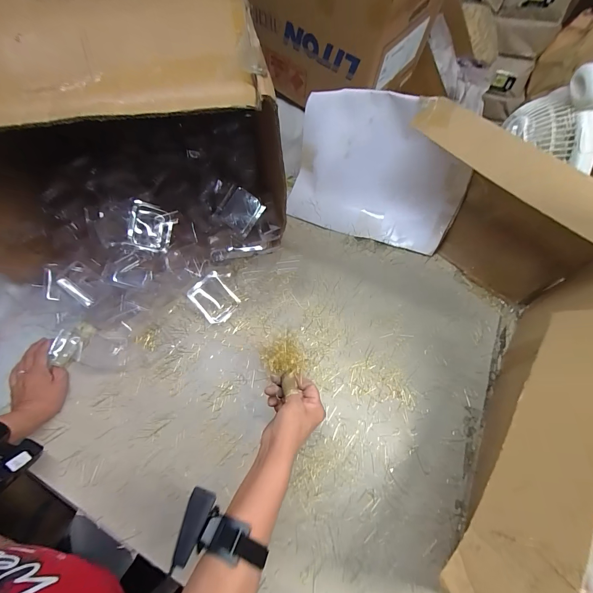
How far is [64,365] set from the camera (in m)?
0.576

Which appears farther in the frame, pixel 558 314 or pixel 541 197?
pixel 541 197

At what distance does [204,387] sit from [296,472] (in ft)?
0.715

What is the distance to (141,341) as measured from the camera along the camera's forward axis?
599 mm

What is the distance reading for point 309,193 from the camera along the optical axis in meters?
0.763

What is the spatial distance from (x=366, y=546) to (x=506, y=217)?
62.2 cm

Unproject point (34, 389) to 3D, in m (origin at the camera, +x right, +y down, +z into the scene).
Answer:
(-0.455, 0.162, 0.523)

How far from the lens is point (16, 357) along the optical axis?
0.598 m

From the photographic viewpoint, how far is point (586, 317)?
37.3 cm

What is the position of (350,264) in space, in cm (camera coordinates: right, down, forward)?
(12.2, -7.3, 68.2)

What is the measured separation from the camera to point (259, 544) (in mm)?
326

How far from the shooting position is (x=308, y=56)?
2.565 ft

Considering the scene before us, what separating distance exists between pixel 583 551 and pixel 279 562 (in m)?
0.371

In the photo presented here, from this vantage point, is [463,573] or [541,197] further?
[541,197]

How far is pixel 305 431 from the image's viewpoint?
39.4cm

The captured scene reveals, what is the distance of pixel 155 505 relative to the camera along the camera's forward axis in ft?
1.551

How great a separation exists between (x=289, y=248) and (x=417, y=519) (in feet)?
1.846

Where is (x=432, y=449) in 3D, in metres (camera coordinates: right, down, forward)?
(0.229, 0.257, 0.506)

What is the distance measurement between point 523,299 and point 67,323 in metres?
0.928

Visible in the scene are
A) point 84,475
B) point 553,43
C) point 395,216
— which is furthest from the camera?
point 553,43

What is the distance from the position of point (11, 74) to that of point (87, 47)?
0.347 feet

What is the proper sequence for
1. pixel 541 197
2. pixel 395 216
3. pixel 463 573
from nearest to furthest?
1. pixel 463 573
2. pixel 541 197
3. pixel 395 216

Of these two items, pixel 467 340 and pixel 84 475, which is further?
pixel 467 340
